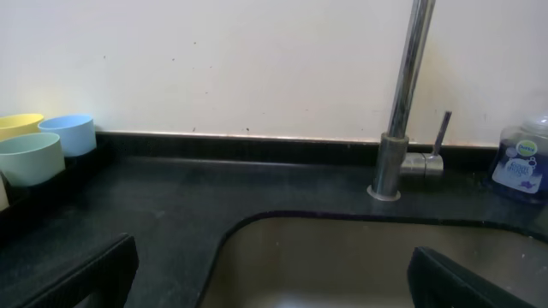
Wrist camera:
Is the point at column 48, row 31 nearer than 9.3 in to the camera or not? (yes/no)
No
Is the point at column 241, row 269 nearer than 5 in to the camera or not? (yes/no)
No
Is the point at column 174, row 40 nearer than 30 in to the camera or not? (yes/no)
Yes
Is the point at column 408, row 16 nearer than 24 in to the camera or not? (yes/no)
Yes
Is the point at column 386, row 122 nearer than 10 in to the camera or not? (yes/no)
No
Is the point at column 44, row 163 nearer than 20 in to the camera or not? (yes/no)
Yes
